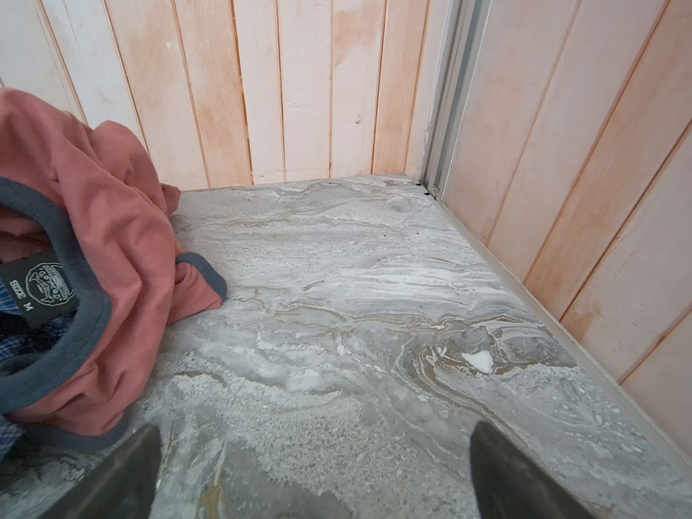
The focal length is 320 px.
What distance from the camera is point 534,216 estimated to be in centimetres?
37.1

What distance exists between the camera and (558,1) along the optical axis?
0.319 meters

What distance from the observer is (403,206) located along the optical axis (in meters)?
0.420

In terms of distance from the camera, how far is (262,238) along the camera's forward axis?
0.350 m

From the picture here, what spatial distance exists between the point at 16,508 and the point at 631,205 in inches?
17.98

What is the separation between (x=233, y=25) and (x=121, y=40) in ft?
0.433

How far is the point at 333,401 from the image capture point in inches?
8.29

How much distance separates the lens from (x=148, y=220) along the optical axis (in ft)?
0.686

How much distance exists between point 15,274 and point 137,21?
1.064 feet

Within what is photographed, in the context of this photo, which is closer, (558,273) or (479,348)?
(479,348)

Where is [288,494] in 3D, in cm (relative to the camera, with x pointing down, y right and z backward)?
(11.9, -3.2, -16.8)

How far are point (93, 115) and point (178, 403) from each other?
1.249ft

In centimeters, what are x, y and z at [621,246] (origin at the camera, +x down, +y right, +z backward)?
(-1.0, 22.9, -29.1)

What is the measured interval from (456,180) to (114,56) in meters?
0.478

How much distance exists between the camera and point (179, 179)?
1.452 feet

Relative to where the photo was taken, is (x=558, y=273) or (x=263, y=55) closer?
(x=558, y=273)

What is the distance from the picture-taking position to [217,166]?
447 mm

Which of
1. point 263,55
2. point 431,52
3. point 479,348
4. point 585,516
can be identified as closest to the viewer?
point 585,516

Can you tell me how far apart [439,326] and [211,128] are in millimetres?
375

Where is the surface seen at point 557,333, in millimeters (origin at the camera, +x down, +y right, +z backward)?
(70, 210, -342)

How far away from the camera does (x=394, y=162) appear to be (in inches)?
20.25

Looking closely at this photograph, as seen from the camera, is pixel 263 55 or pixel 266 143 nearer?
pixel 263 55

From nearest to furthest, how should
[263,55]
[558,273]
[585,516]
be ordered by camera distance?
1. [585,516]
2. [558,273]
3. [263,55]
